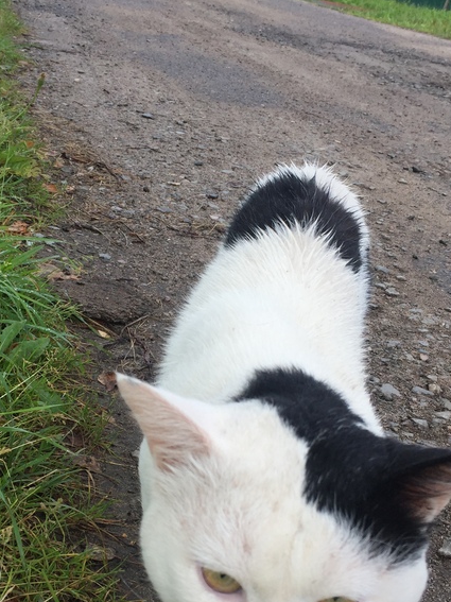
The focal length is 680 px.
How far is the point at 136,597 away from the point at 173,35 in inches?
317

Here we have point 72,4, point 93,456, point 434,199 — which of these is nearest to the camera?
point 93,456

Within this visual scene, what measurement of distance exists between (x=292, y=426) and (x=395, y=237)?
9.95ft

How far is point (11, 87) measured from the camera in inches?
184

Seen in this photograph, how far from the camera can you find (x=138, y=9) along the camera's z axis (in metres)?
10.2

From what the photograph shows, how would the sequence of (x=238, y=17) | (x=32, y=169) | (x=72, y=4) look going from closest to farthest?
(x=32, y=169) < (x=72, y=4) < (x=238, y=17)

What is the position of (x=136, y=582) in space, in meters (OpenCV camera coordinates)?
(-0.24, 0.76, 1.77)

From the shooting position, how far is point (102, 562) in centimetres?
174

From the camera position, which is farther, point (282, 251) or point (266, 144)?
point (266, 144)

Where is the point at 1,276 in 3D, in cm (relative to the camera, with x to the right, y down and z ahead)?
(-73, -8, 218)

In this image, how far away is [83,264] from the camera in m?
3.15

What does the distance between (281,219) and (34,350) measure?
0.99m

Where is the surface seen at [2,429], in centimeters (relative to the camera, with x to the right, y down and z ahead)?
(-58, 33, 172)

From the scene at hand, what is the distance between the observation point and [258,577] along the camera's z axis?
1171 mm

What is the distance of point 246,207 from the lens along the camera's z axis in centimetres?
270

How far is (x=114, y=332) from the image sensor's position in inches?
110

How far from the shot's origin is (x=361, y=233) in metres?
2.68

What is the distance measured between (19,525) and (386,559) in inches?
34.8

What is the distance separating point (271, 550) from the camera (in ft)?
3.83

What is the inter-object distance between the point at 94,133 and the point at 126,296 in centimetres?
219

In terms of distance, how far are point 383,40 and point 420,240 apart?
803 cm

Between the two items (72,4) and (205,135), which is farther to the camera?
(72,4)

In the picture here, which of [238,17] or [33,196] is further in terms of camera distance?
[238,17]
